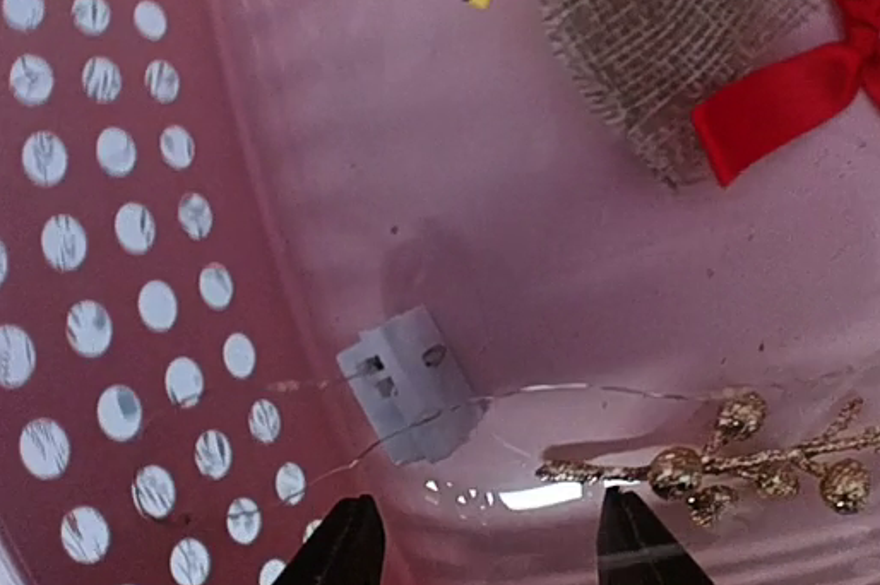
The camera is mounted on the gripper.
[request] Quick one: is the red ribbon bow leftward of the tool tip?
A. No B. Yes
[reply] A. No
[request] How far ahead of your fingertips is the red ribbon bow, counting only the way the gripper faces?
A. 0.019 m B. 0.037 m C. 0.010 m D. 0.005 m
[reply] B. 0.037 m
